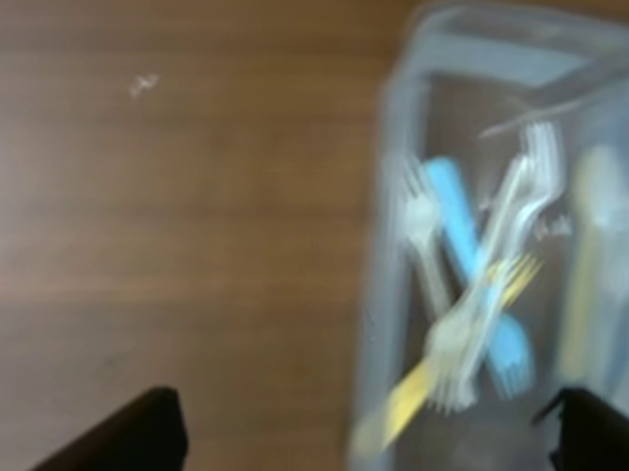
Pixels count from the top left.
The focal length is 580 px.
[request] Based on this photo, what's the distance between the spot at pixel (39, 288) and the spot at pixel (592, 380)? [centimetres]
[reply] 34.8 cm or so.
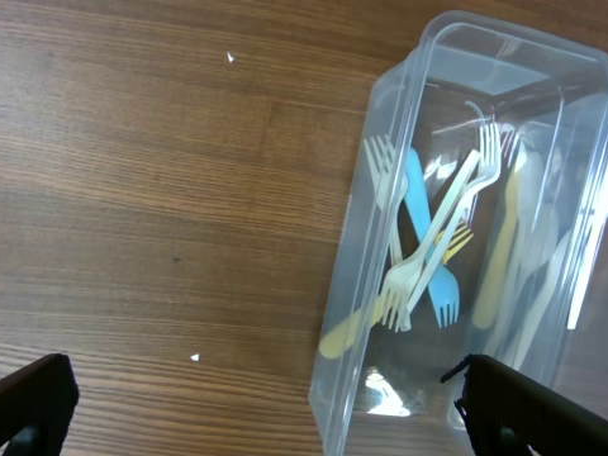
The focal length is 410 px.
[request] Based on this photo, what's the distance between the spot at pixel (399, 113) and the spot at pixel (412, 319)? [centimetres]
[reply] 19.4 cm or so.
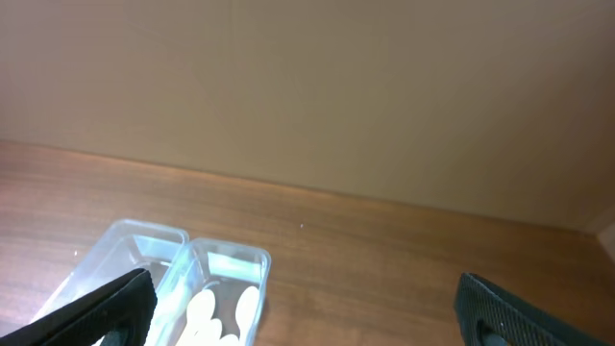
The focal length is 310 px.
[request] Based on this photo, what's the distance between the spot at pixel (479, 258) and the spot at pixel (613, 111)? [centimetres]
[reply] 31.5 cm or so.
